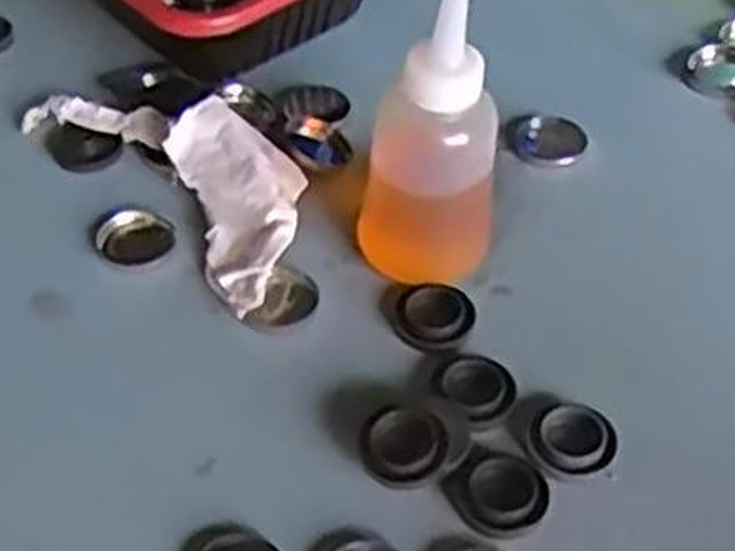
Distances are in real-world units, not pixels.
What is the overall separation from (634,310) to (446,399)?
102 mm

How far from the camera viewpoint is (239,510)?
1.326 ft

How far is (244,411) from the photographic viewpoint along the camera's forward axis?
17.08 inches

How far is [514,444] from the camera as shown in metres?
0.421

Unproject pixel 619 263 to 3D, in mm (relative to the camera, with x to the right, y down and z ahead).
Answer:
(109, -5, 499)

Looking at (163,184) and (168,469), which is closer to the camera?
(168,469)

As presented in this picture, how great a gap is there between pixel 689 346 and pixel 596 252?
58mm

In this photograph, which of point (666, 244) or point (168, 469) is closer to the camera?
point (168, 469)

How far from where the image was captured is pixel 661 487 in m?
0.419

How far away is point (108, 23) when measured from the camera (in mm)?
578

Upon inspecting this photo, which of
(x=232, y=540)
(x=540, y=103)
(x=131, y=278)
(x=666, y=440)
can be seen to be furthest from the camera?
(x=540, y=103)

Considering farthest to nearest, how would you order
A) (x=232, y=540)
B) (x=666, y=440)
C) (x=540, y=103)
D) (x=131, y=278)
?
(x=540, y=103), (x=131, y=278), (x=666, y=440), (x=232, y=540)

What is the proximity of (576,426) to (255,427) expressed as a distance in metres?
0.119

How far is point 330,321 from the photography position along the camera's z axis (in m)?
0.464

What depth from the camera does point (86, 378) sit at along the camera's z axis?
0.442 meters

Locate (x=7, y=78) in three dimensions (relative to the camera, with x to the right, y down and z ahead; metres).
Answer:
(-0.181, -0.099, 0.564)

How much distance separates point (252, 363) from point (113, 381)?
0.055 metres

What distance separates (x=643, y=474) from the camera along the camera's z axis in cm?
42.2

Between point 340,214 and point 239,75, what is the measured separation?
0.106m

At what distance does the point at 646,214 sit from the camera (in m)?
0.519

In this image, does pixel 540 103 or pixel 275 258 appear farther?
pixel 540 103

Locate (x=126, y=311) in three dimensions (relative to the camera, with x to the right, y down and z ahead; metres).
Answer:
(-0.100, 0.015, 0.466)

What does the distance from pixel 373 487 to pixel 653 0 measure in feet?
1.173
